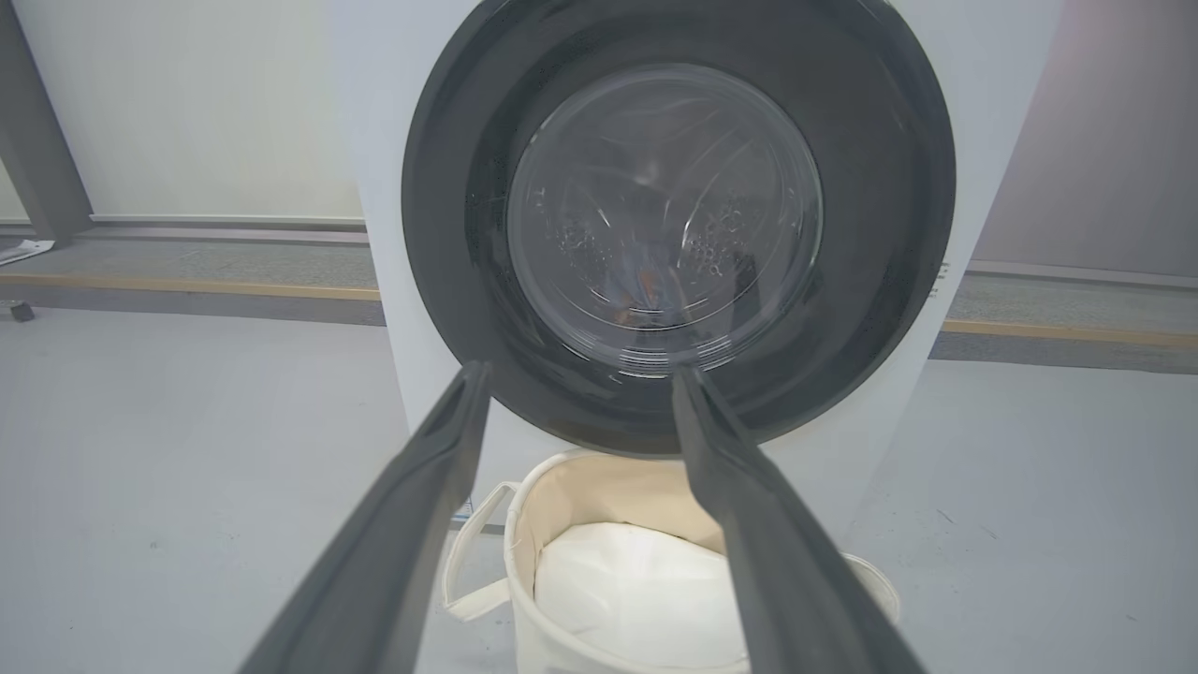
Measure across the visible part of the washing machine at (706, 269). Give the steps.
Real size ≈ 58.0 cm
Opposite edges: (376, 269), (964, 269)
Size in pixels = 964 − 376 = 588 px
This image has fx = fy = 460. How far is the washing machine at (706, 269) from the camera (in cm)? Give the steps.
Depth = focal length × real size / size in pixels = 460 × 58.0 / 588 = 45.4 cm
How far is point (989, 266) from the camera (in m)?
1.32
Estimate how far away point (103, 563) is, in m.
0.62
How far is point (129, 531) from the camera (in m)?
0.67
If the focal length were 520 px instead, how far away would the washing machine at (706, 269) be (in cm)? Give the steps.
Depth = focal length × real size / size in pixels = 520 × 58.0 / 588 = 51.3 cm
